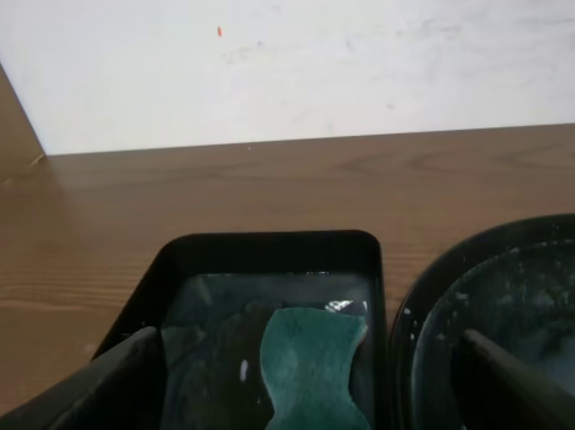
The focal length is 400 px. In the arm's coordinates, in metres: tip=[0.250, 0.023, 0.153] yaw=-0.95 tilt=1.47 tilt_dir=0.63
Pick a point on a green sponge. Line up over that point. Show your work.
Green sponge: pixel (313, 337)
Spot straight below the gripper: below the image
Error right in the image ≈ -0.010 m
Error up in the image ≈ 0.114 m
Image right, in the arm's axes = (cos(yaw), sin(yaw)) = (cos(-0.95), sin(-0.95)) = (0.582, -0.813)
Image up, in the arm's axes = (-sin(yaw), cos(yaw)) = (0.813, 0.582)
Move = error right × image right + error up × image up = -0.010 × (0.582, -0.813) + 0.114 × (0.813, 0.582) = (0.087, 0.074) m
New position = tip + move = (0.250, 0.023) + (0.087, 0.074) = (0.337, 0.097) m
Length of the move = √(0.087² + 0.074²) = 0.114 m
Lined up before moving (within 0.02 m)? 0.114 ≥ 0.02, so no
